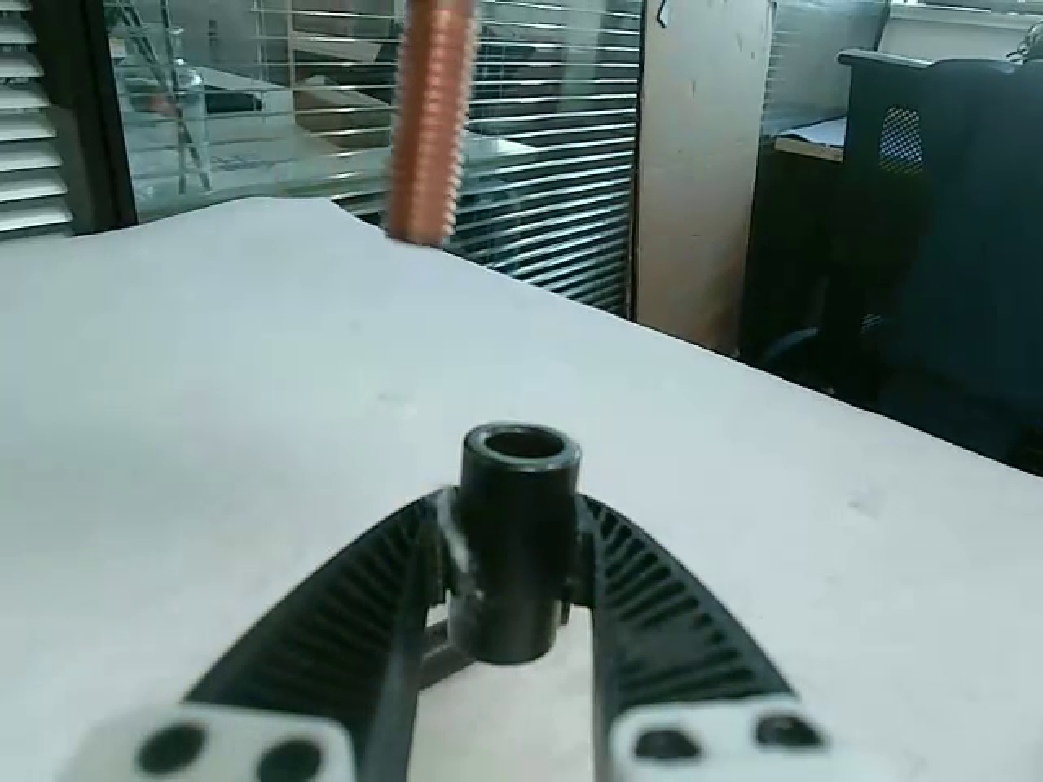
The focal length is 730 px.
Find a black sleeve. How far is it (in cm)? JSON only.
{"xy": [519, 538], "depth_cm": 11.9}
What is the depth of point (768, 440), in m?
0.397
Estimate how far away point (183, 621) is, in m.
0.256
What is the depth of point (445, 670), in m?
0.247
